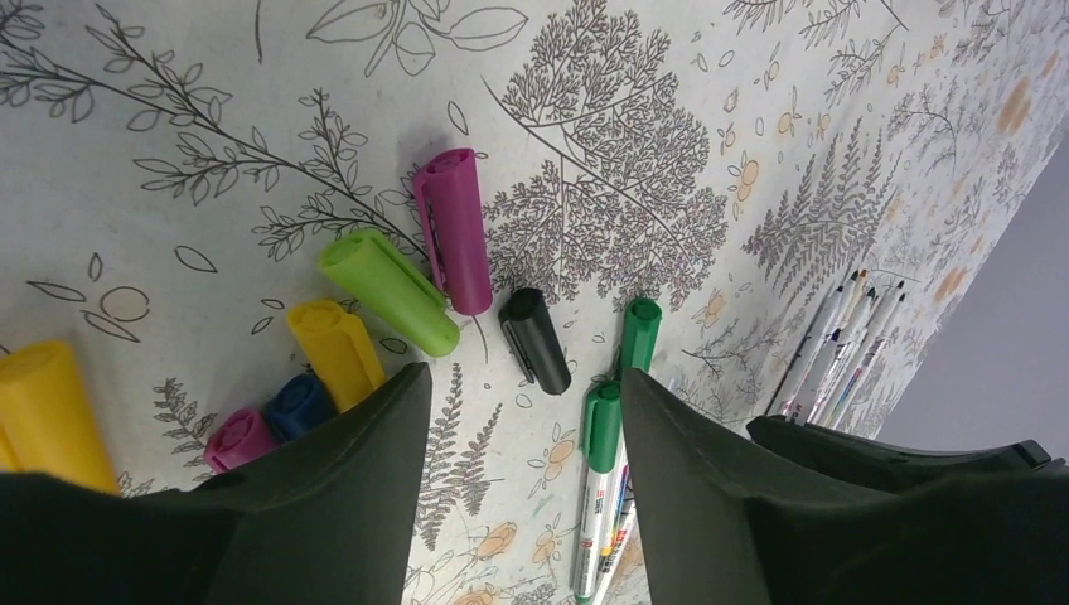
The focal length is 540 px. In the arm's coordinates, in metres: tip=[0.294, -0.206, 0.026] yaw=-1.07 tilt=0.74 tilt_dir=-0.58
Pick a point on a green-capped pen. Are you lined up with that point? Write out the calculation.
Green-capped pen: pixel (604, 435)
Spot straight below the gripper: (488, 343)
Error right in the image ≈ 0.045 m
Error up in the image ≈ -0.059 m
Image right, in the arm's axes = (cos(yaw), sin(yaw)) = (cos(-1.07), sin(-1.07)) = (0.480, -0.877)
Image up, in the arm's axes = (-sin(yaw), cos(yaw)) = (0.877, 0.480)
Move = error right · image right + error up · image up = 0.045 · (0.480, -0.877) + (-0.059) · (0.877, 0.480) = (-0.030, -0.068) m
Goal = tip + move = (0.294, -0.206) + (-0.030, -0.068) = (0.264, -0.274) m
Length of the move = √((-0.030)² + (-0.068)²) = 0.074 m
Lined up (within 0.02 m)? 0.074 ≥ 0.02, so no
